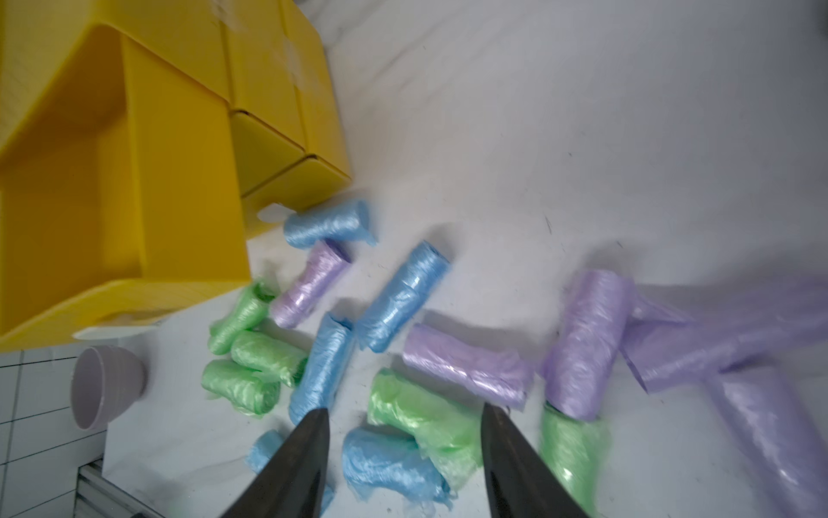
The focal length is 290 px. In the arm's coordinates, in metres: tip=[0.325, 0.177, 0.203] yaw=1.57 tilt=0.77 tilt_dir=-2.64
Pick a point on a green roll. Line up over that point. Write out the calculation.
Green roll: pixel (263, 353)
Spot straight below the gripper: (485, 364)
Offset right in the image ≈ -0.248 m
Offset up in the image ≈ -0.005 m, ignoring height (the point only appears above the landing spot because of the viewpoint)
Image right, in the arm's axes = (cos(yaw), sin(yaw)) = (cos(1.57), sin(1.57)) = (0.001, 1.000)
Image up, in the arm's axes = (-sin(yaw), cos(yaw)) = (-1.000, 0.001)
Move = offset right × image right + offset up × image up = -0.248 × (0.001, 1.000) + (-0.005) × (-1.000, 0.001) = (0.005, -0.248) m
Target = tip + move = (0.325, 0.177) + (0.005, -0.248) = (0.330, -0.071) m
Distance to move = √(0.005² + (-0.248)²) = 0.248 m
Lined up already (within 0.02 m)? 0.248 ≥ 0.02, so no
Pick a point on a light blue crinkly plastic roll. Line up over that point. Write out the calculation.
Light blue crinkly plastic roll: pixel (332, 349)
Spot straight below the gripper: (485, 364)
Offset right in the image ≈ -0.151 m
Offset up in the image ≈ 0.004 m
Image right, in the arm's axes = (cos(yaw), sin(yaw)) = (cos(1.57), sin(1.57)) = (0.001, 1.000)
Image up, in the arm's axes = (-sin(yaw), cos(yaw)) = (-1.000, 0.001)
Move = offset right × image right + offset up × image up = -0.151 × (0.001, 1.000) + 0.004 × (-1.000, 0.001) = (-0.004, -0.151) m
Target = tip + move = (0.325, 0.177) + (-0.004, -0.151) = (0.321, 0.026) m
Distance to move = √((-0.004)² + (-0.151)²) = 0.151 m
Lined up already (within 0.02 m)? 0.151 ≥ 0.02, so no
